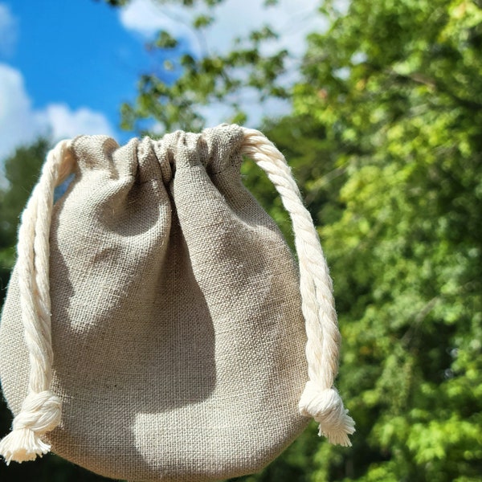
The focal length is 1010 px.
What's the camera's distance to the cotton drawstring cord @ 311,296? Measure in cm. Roughly is fine.
30
What's the real length of the knotted cord end @ 327,413, longest dimension? Measure in cm. Roughly is fine.
2
